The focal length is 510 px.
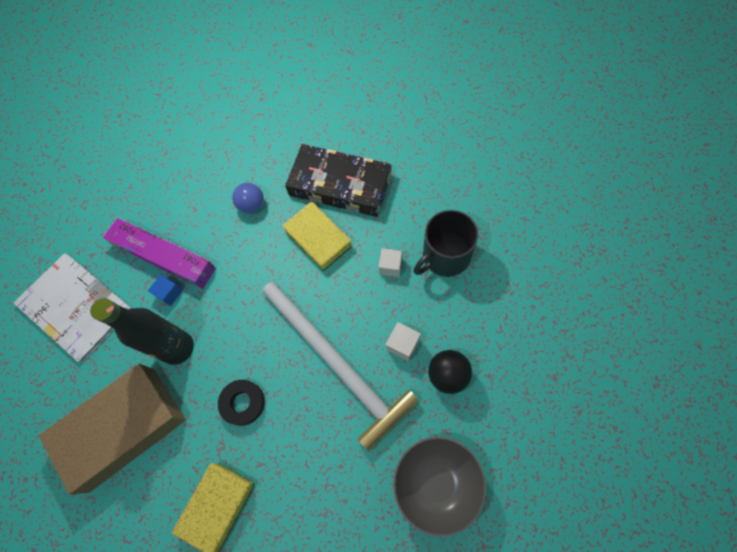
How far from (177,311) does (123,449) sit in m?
0.24

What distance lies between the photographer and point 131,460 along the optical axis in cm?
82.2

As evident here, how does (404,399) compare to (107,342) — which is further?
(107,342)

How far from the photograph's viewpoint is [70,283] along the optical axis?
3.037 ft

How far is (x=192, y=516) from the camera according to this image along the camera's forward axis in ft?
2.49

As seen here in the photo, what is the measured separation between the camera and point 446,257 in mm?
816

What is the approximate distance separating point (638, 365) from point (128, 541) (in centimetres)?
84.4

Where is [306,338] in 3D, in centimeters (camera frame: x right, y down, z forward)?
(-10.1, 10.4, 85.4)

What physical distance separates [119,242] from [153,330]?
25.6 centimetres

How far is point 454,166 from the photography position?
38.35 inches

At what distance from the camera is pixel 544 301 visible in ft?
2.86

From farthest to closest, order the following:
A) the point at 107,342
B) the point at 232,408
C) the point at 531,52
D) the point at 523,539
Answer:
the point at 531,52
the point at 107,342
the point at 232,408
the point at 523,539

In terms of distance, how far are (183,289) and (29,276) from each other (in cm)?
28.7

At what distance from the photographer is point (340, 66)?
107.4 cm

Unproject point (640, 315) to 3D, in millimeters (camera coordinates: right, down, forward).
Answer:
(463, 67, 851)

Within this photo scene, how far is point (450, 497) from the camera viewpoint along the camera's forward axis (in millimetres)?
771
